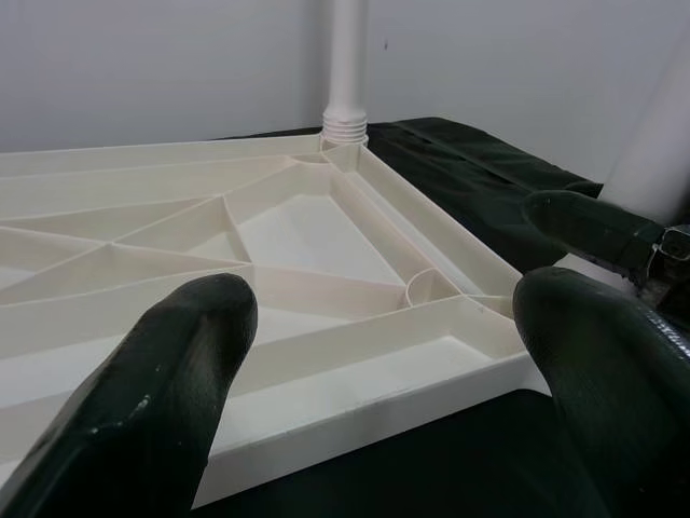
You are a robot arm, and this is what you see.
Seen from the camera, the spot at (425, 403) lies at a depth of 8.7 inches.
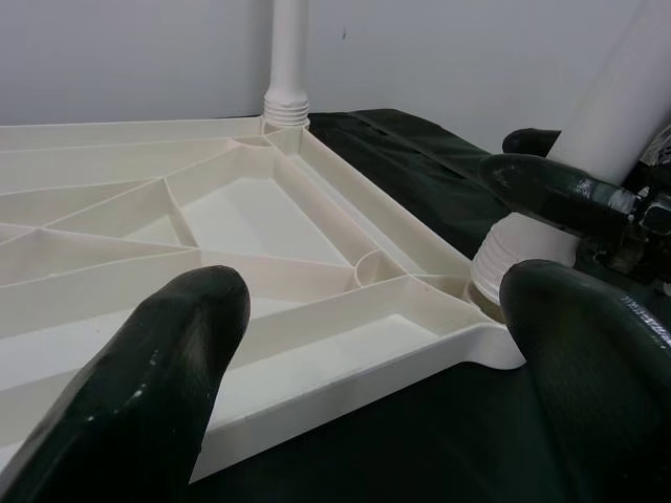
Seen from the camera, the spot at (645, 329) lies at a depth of 2.6 inches.
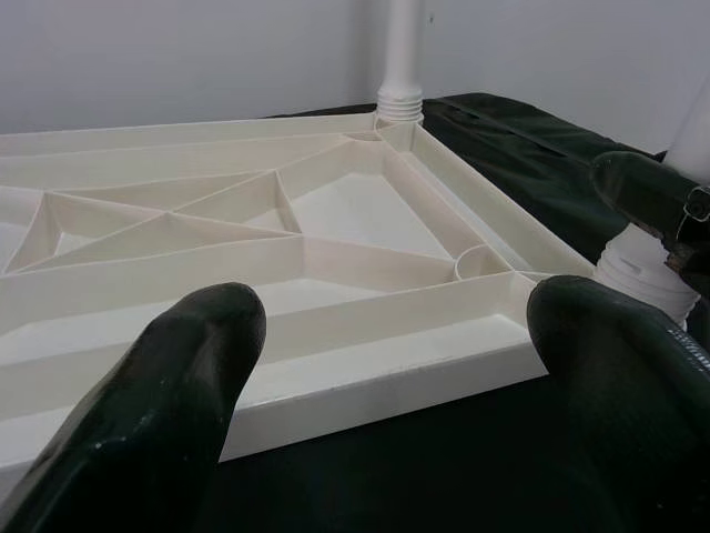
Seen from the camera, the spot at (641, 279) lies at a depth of 9.3 inches.
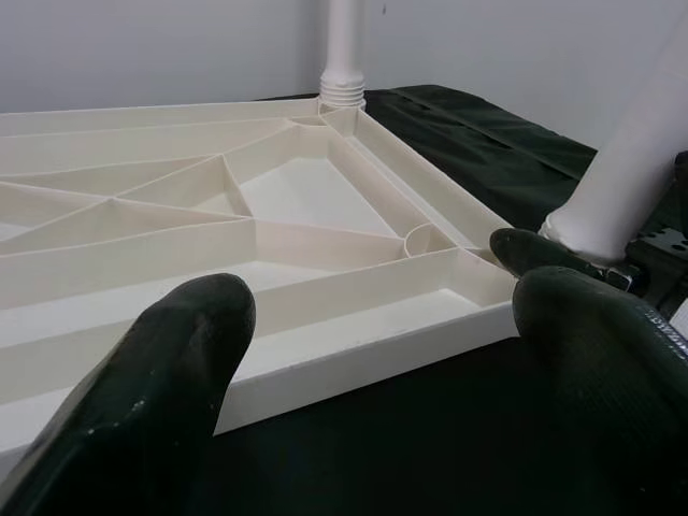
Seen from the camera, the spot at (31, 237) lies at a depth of 9.6 inches.
